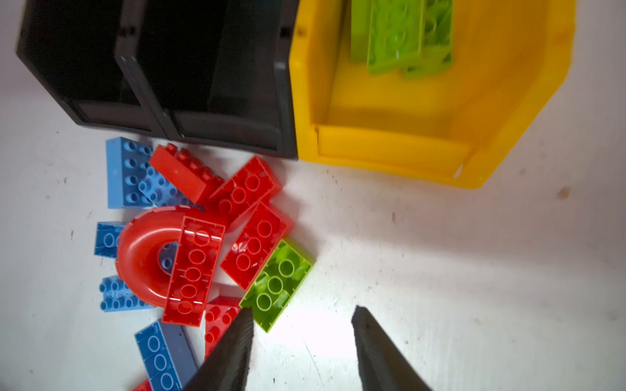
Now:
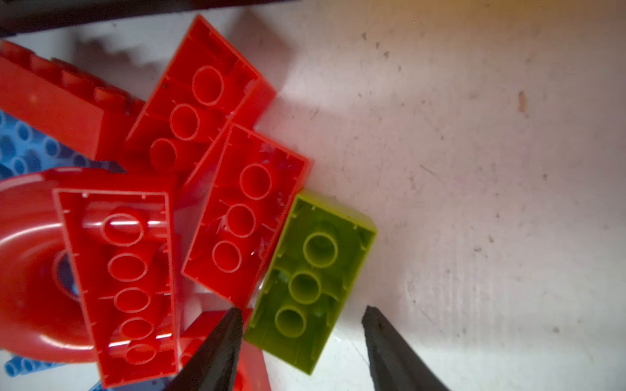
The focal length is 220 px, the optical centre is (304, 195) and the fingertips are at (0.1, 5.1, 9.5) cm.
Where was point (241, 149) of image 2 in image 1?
[261, 212]
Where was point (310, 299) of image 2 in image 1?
[276, 292]
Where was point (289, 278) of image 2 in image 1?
[268, 278]
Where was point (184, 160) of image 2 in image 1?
[233, 211]
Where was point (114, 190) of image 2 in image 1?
[204, 220]
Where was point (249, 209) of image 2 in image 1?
[259, 241]
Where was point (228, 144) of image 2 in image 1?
[255, 209]
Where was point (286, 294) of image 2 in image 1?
[265, 286]
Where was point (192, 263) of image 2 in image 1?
[225, 262]
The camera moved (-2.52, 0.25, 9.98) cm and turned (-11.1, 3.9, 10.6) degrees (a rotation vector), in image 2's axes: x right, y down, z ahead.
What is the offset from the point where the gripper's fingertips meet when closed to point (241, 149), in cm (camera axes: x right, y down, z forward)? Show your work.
Match in image 1: (261, 212)
Lens distortion: small, but non-square pixels can throw off triangulation
Depth by eye: about 9.2 cm
Right of the camera = (x - centre x) * depth / focal length = (241 - 304) * 9.2 / 220 = -2.6 cm
Down from the camera = (y - centre y) * depth / focal length = (149 - 195) * 9.2 / 220 = -1.9 cm
Offset = (right, down, depth) - fingertips = (-2.6, -1.9, 9.2) - (0.1, 5.1, 9.5) = (-2.7, -7.0, -0.3) cm
Is that point where the fingertips would close? no
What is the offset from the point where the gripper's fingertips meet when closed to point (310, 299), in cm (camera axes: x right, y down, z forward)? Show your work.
Match in image 1: (276, 292)
Lens distortion: small, but non-square pixels can throw off triangulation
Depth by eye: about 9.1 cm
Right of the camera: about 0.2 cm
Down from the camera: about 4.0 cm
Offset = (right, down, depth) - fingertips = (0.2, 4.0, 9.1) - (0.1, 5.1, 9.5) = (0.1, -1.1, -0.4) cm
Is that point where the fingertips would close? maybe
